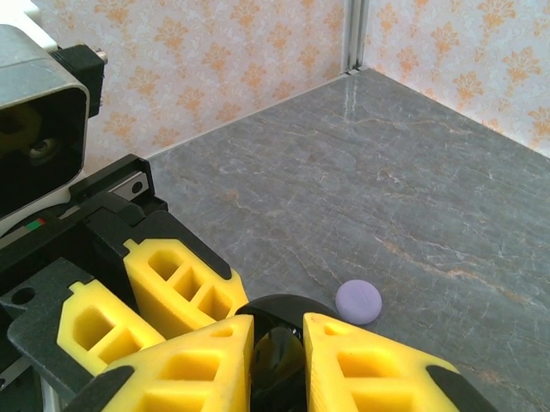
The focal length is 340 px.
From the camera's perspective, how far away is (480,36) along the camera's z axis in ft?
1.79

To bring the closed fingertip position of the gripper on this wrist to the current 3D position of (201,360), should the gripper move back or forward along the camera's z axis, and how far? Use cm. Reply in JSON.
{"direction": "back", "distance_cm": 2.2}

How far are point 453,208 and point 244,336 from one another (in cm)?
45.7

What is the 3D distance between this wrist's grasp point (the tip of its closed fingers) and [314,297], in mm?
306

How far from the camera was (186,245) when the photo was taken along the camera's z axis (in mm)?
128

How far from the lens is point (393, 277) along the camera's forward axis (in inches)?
15.61

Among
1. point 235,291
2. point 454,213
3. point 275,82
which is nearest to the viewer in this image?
point 235,291

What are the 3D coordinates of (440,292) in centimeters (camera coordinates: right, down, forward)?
(18.4, 10.1, 37.9)

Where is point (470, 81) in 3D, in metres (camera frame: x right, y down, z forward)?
(0.342, -0.216, 0.592)

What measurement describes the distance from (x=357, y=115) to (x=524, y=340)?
43.4cm

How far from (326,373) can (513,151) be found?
603mm

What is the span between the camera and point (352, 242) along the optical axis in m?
0.43

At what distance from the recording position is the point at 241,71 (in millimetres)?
686

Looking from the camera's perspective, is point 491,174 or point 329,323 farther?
point 491,174

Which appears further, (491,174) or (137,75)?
(137,75)

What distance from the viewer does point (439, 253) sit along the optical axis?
16.27 inches

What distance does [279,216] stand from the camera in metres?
0.48

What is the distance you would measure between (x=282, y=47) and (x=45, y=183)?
692 mm

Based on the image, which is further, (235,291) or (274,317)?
(235,291)

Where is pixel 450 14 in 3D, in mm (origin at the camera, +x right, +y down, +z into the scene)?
(297, -327, 574)

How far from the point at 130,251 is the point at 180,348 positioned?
2.27 inches

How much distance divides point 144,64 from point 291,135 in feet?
0.93

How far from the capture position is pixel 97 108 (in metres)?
0.11

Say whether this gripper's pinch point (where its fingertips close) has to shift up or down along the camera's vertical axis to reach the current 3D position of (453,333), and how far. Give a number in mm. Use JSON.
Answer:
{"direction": "down", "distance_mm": 101}

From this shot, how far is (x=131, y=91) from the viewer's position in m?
0.59

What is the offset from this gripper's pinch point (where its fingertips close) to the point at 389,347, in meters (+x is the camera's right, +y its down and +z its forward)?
(0.023, -0.005, -0.023)

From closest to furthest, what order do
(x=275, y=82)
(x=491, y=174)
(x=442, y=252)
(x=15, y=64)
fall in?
(x=15, y=64) < (x=442, y=252) < (x=491, y=174) < (x=275, y=82)
